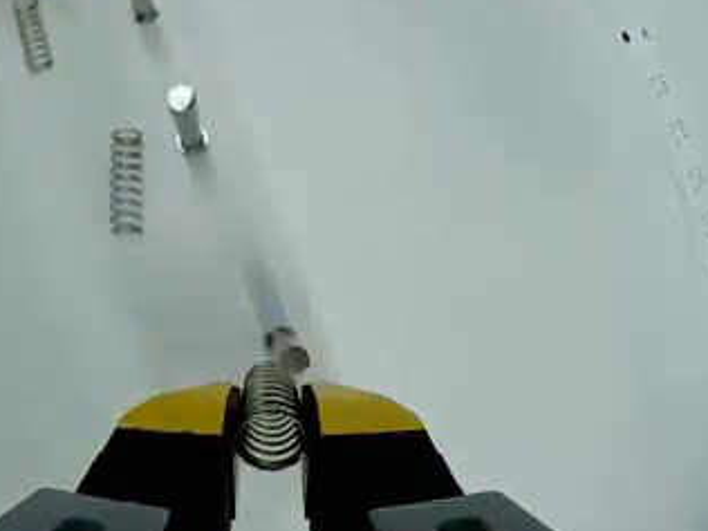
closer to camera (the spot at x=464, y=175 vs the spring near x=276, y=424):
The spring near x=276, y=424
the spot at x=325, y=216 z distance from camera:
24.2 cm
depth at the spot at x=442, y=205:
25.9 cm
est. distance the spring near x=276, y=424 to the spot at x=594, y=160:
27.8 cm
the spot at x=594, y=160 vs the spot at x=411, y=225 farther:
The spot at x=594, y=160
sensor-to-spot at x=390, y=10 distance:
26.1 cm
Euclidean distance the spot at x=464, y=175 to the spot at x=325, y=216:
8.5 cm
